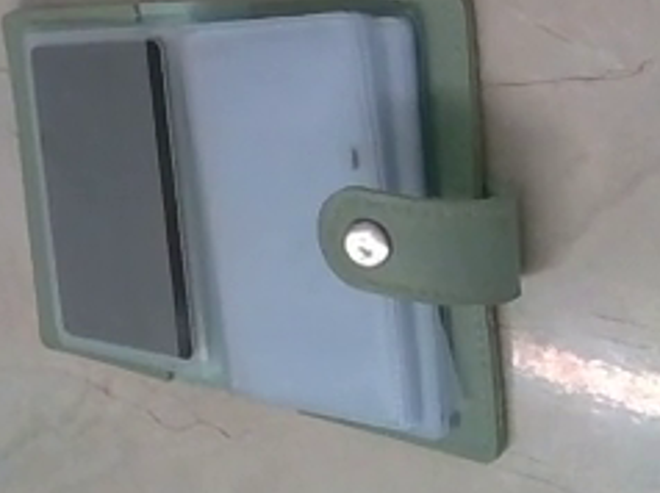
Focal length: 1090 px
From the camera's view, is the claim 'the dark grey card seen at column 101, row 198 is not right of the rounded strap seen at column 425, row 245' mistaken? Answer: No.
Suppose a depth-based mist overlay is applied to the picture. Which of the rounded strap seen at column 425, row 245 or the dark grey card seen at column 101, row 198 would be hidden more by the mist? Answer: The dark grey card.
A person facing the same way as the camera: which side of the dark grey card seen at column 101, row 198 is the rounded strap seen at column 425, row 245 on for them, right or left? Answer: Right.
